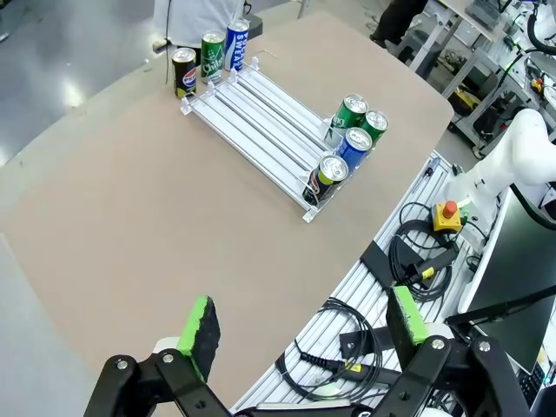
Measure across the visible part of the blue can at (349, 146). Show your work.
True size ≈ 4.9 cm
Edge pixels: (341, 140), (363, 156)
Size in pixels = sqrt((363 - 341)^2 + (156 - 140)^2) = 27 px
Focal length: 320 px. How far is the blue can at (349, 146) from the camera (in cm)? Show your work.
Distance = focal length * true size / size in pixels = 320 * 4.9 / 27 = 58.1 cm
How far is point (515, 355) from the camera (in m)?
0.65
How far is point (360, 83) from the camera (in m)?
0.83
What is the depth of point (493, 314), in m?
0.53
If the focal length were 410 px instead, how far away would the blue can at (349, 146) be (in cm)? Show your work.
Distance = focal length * true size / size in pixels = 410 * 4.9 / 27 = 74.4 cm
